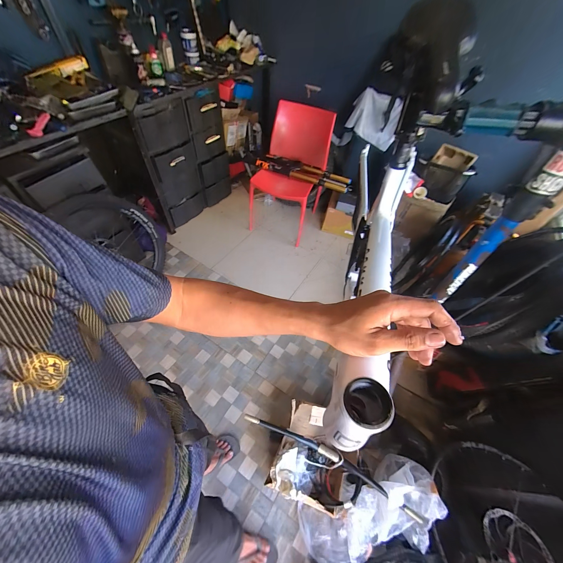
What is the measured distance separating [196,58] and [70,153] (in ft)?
3.541

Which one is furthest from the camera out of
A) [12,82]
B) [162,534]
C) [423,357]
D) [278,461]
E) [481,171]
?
[481,171]

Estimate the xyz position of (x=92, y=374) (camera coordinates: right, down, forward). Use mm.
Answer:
(-174, 85, 229)

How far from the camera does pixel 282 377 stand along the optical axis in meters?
1.391

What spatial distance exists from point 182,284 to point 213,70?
1.857 meters

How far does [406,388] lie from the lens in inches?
56.25

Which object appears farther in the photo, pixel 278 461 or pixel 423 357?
pixel 278 461

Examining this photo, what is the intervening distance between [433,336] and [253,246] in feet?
6.220

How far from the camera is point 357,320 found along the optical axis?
10.51 inches

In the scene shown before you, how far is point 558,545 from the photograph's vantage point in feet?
2.298

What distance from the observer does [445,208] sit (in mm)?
1645

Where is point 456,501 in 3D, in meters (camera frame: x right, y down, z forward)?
(0.710, 0.891, 1.009)

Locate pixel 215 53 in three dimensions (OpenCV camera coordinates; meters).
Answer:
(-0.440, -1.514, 1.649)

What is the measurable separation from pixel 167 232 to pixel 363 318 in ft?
6.493

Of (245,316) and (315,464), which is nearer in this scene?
(245,316)

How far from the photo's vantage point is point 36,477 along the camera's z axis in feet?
0.576

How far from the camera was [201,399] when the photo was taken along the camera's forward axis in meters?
1.271

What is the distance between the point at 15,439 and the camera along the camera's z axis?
0.164 m

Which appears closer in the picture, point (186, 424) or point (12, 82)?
point (186, 424)

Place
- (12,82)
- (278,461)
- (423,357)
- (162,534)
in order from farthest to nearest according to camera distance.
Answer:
(12,82) > (278,461) > (162,534) > (423,357)

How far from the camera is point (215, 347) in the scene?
145.9 centimetres

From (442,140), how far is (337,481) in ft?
6.341

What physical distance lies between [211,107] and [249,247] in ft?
3.177
